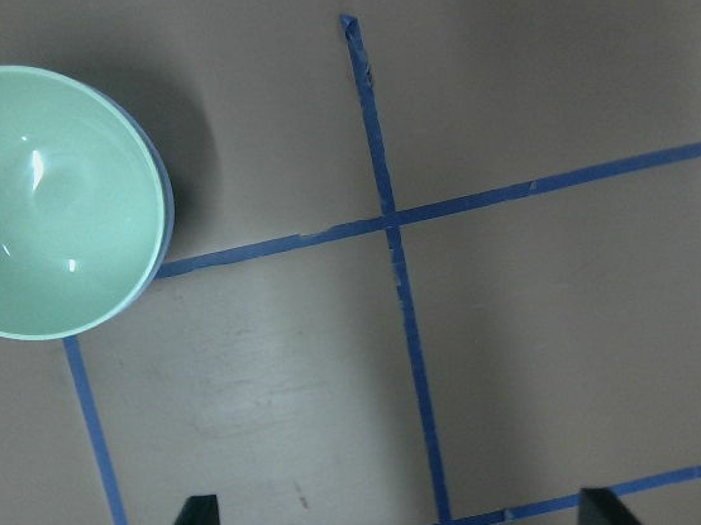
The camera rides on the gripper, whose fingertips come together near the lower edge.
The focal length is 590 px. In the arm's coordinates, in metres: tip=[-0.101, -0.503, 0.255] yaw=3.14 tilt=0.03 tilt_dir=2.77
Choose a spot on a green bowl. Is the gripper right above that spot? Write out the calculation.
Green bowl: pixel (57, 203)
Going straight down, the gripper lands at: (358, 329)
Error right in the image ≈ -0.198 m
Error up in the image ≈ 0.094 m
Image right, in the arm's axes = (cos(yaw), sin(yaw)) = (cos(3.14), sin(3.14)) = (-1.000, 0.002)
Image up, in the arm's axes = (-sin(yaw), cos(yaw)) = (-0.002, -1.000)
Move = error right × image right + error up × image up = -0.198 × (-1.000, 0.002) + 0.094 × (-0.002, -1.000) = (0.198, -0.094) m
New position = tip + move = (-0.101, -0.503) + (0.198, -0.094) = (0.097, -0.597) m
Length of the move = √(0.198² + (-0.094)²) = 0.219 m
Lined up (within 0.02 m)? 0.219 ≥ 0.02, so no
